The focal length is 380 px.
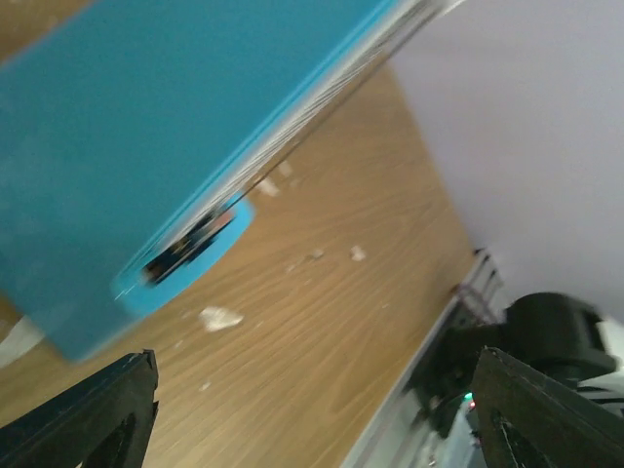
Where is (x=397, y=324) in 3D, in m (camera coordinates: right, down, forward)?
(0.088, 0.087, 0.388)

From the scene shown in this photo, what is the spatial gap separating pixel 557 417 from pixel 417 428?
0.332 m

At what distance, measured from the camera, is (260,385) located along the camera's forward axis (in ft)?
0.795

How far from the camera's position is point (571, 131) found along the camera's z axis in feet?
1.854

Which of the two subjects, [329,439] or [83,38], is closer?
[83,38]

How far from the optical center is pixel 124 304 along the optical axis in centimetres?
13.6

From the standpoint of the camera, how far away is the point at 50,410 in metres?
0.065

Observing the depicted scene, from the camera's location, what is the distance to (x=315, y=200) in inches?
13.87

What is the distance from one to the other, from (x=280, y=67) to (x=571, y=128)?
62.3 cm

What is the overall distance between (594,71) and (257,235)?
0.555 meters

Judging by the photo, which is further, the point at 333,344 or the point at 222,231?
the point at 333,344

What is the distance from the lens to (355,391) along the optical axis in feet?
1.009

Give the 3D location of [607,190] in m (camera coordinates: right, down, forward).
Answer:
(0.443, -0.071, 0.564)

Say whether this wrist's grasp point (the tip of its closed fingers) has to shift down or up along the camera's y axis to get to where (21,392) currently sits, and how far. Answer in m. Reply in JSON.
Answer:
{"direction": "down", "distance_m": 0.029}

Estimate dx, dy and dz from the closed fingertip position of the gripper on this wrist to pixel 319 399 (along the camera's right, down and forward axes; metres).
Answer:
(0.006, 0.082, 0.181)

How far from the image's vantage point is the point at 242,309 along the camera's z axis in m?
0.251

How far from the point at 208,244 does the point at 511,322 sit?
342 millimetres

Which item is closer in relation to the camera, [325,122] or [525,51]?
[325,122]

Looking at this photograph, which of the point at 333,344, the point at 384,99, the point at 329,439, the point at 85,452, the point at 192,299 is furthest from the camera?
the point at 384,99

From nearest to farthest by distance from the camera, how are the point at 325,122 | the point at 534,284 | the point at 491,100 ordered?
1. the point at 325,122
2. the point at 491,100
3. the point at 534,284

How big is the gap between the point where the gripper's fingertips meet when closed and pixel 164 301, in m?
0.075

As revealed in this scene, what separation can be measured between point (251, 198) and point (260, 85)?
192mm

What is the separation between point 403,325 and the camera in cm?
39.6

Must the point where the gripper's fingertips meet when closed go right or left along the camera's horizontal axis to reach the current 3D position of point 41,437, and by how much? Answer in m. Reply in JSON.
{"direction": "left", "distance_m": 0.042}

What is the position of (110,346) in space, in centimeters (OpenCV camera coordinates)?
(-9.8, 5.3, 18.5)

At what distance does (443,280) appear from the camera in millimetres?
511

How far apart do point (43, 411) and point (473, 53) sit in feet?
2.291
